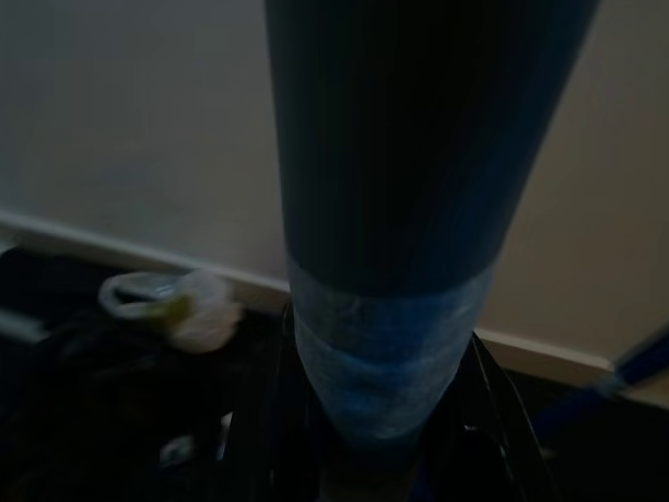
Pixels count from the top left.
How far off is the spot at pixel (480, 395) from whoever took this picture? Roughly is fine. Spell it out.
Sixty-seven millimetres
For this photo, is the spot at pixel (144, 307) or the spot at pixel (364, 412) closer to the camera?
The spot at pixel (364, 412)
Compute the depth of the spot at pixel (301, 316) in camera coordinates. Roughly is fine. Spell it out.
Sixty-one millimetres
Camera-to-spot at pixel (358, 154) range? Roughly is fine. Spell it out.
Forty-nine millimetres
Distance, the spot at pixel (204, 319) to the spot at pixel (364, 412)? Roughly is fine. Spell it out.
Seven hundred six millimetres
